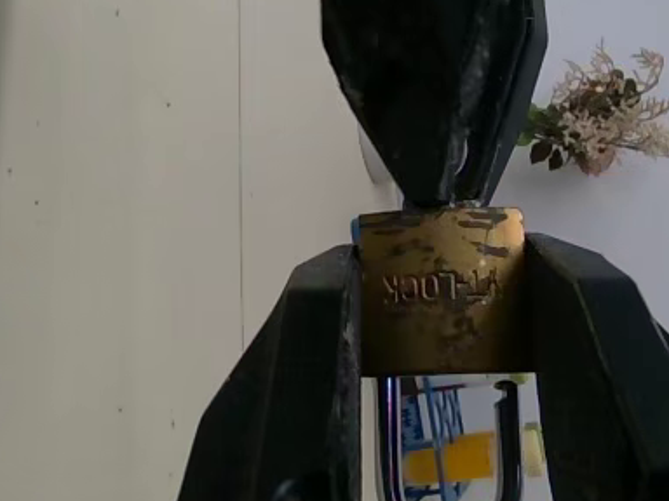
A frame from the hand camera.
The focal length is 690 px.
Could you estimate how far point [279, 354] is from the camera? Close to 2.8 inches.
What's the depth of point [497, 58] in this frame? Estimated at 3.9 inches.
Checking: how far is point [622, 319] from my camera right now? About 2.8 inches from the camera.
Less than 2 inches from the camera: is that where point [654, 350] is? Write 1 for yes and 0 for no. 0
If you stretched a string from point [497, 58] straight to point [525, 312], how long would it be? Roughly 1.5 inches.
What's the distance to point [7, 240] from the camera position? Point [7, 240] sits about 8.4 inches away.
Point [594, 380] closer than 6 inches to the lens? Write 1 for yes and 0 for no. 1
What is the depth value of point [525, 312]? Looks like 3.7 inches.
